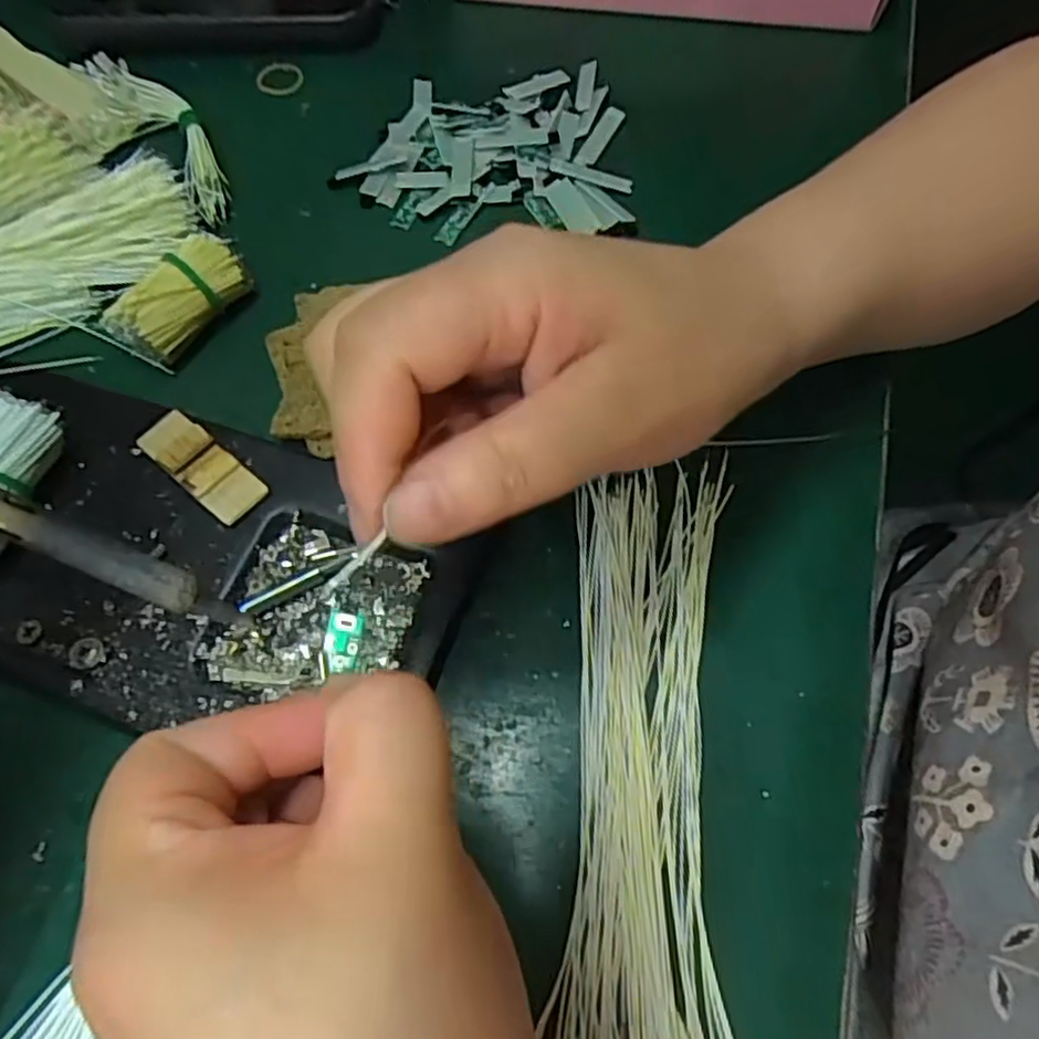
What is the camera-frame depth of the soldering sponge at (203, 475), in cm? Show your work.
Edges: (155, 423), (251, 510)
Real size parallel to the image plane ≈ 4.4 cm
Size in the image = sqrt((251 - 155)^2 + (510 - 423)^2) = 130 px
Focal length ≈ 760 px
Depth = focal length * real size / size in the image = 760 * 4.4 / 130 = 25.7 cm
